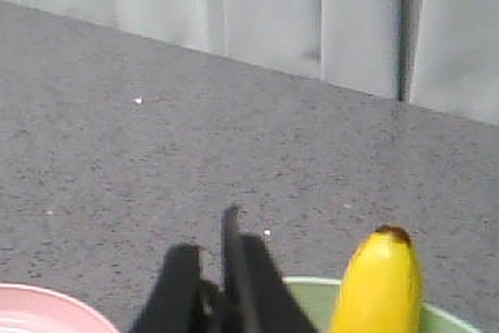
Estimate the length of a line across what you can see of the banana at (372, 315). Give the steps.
Physical size ≈ 3.5 cm
Edge pixels: (336, 310), (417, 323)
Size in the image = sqrt((417 - 336)^2 + (323 - 310)^2) = 82 px
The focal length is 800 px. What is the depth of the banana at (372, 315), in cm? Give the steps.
Depth = focal length * physical size / size in the image = 800 * 3.5 / 82 = 34.1 cm
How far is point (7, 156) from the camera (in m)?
0.70
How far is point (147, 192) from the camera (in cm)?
64.8
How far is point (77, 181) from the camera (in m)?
0.66
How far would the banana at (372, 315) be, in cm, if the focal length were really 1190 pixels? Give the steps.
Depth = focal length * physical size / size in the image = 1190 * 3.5 / 82 = 50.8 cm
